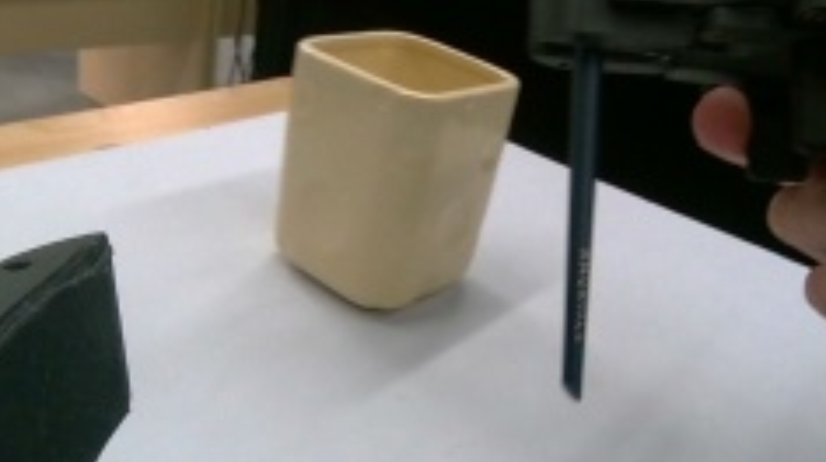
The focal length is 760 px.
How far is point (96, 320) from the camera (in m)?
0.086
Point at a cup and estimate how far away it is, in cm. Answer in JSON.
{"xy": [393, 162], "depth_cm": 31.9}
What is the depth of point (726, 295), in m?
0.445
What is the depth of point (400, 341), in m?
0.348
